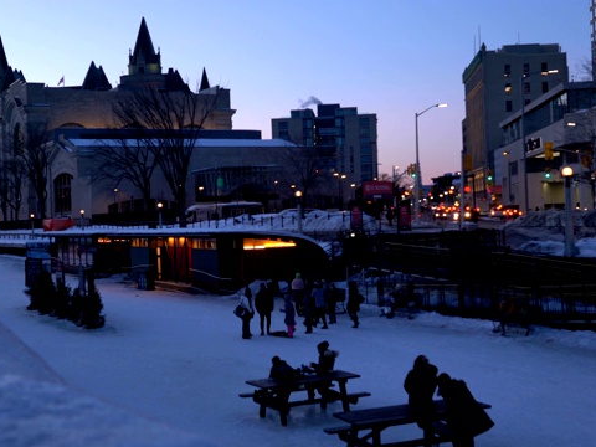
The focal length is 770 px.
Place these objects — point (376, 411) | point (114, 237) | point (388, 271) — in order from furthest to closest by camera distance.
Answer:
point (114, 237) > point (388, 271) > point (376, 411)

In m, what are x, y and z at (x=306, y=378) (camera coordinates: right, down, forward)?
(0.13, 2.60, 12.96)

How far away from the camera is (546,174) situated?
180ft

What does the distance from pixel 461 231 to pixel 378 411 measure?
30.4m

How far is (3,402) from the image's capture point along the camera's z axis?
3.14m

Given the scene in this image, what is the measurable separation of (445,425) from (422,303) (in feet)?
58.3

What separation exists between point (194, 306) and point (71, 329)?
7.32 m

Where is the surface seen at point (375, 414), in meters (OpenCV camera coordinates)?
(1.06, 2.60, 10.56)

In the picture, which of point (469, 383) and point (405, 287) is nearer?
point (469, 383)

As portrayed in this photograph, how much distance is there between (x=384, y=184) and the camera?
55304 millimetres

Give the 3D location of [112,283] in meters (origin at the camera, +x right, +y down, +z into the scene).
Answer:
(-10.75, 3.49, 44.09)

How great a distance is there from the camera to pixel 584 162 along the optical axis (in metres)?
52.9

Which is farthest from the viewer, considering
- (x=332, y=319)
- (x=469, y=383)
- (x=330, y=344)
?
(x=332, y=319)

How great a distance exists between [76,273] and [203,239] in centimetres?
1614

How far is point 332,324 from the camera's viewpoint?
25.0m

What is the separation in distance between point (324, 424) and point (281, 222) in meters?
42.6

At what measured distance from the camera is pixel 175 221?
65.2m

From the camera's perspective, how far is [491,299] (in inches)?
1004

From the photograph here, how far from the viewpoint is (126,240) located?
159ft

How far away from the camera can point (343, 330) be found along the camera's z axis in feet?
77.3

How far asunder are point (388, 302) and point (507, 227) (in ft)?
75.1

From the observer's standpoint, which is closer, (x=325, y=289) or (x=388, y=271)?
(x=325, y=289)

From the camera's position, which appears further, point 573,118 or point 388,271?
point 573,118
